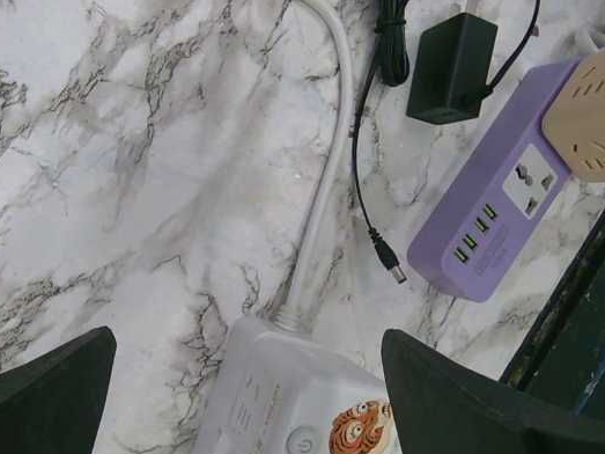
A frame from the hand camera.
Operator: Annotating this image, I draw a line starting at the black rectangular plug adapter and ending at the gripper. Does it head left or right?
Robot: left
Operator: Suppose the wrist-camera picture is spun 180 degrees. Of the purple plastic power strip or the black rectangular plug adapter, which ends up closer to the image's bottom?
Robot: the black rectangular plug adapter
Operator: Would pushing the purple plastic power strip toward the gripper mean moving it rightward in the camera's view?
Robot: no
Operator: Suppose the left side of the image were blacked out. Would the purple plastic power strip be hidden?
Robot: no
Operator: Suppose the robot wants the black rectangular plug adapter to leave its view as fast as possible. Should it rotate the camera left or right?
Robot: left
